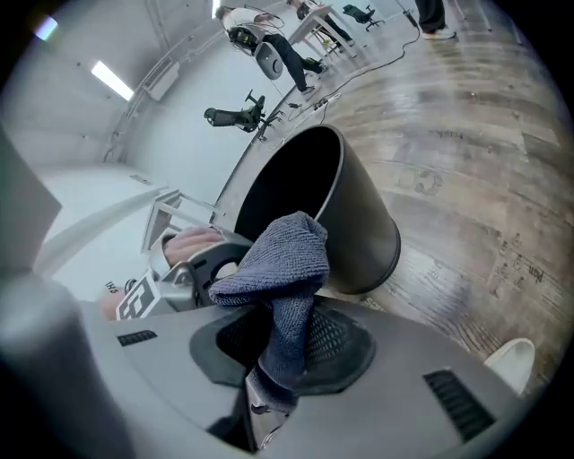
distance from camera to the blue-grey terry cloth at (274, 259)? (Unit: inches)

Around 2.9 in

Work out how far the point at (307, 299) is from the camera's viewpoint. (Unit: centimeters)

Around 7.7 cm

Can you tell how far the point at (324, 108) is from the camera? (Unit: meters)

Around 0.750 m

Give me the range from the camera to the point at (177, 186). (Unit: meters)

Around 2.766 m

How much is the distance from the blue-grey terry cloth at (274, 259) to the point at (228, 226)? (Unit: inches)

Around 61.5 in

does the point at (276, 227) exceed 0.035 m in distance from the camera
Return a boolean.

True

